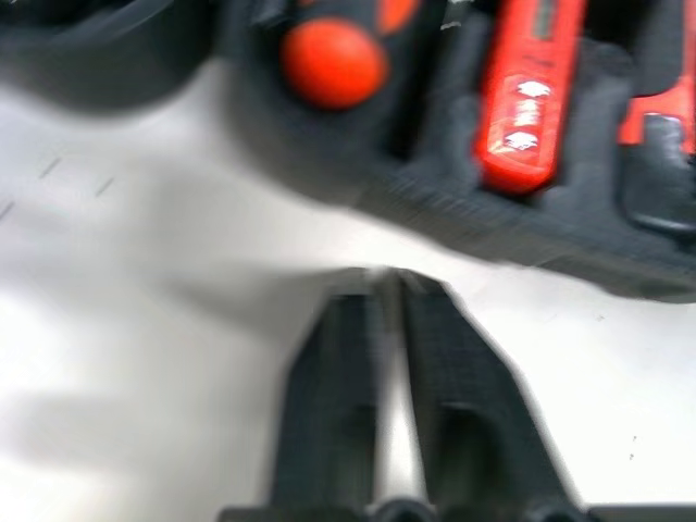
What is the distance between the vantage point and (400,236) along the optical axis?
0.109 metres

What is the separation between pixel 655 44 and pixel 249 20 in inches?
3.68

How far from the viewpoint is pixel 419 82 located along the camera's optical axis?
0.097 metres

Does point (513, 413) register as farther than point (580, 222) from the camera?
No

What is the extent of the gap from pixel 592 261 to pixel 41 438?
0.125m

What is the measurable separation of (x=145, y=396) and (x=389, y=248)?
6.6cm

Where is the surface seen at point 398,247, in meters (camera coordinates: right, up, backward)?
(0.012, 0.003, -0.109)

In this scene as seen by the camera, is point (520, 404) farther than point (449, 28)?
No

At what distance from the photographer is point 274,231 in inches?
4.10

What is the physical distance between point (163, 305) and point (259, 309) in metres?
0.022

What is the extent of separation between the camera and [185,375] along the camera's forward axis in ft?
0.314

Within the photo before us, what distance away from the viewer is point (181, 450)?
0.093 meters

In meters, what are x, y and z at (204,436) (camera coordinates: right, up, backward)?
(-0.031, -0.038, -0.093)

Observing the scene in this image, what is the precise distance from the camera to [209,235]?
10.2cm

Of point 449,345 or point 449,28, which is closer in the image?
point 449,345

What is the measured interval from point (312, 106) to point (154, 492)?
88 millimetres

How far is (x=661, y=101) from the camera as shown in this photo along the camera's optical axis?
9.8 centimetres

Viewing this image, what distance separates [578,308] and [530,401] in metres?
0.058

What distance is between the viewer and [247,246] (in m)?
0.103

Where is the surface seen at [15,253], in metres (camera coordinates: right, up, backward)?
(-0.075, 0.001, -0.096)

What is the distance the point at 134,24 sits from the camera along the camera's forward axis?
81mm
